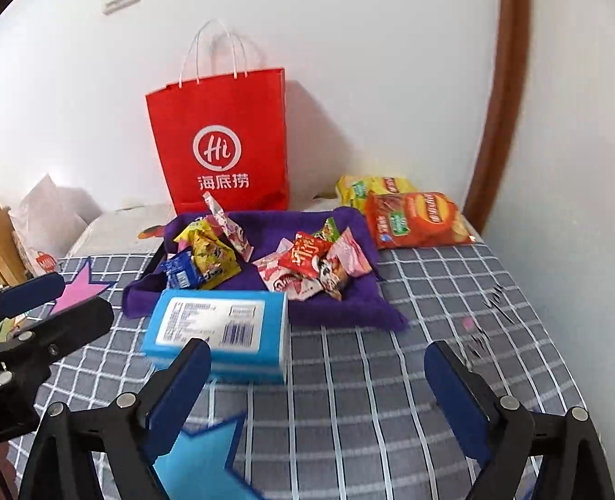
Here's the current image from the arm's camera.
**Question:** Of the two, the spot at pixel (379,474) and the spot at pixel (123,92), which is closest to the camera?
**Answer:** the spot at pixel (379,474)

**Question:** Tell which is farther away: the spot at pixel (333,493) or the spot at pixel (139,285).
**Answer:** the spot at pixel (139,285)

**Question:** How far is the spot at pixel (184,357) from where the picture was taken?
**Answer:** about 9.3 cm

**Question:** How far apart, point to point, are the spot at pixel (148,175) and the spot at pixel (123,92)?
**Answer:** about 21.0 cm

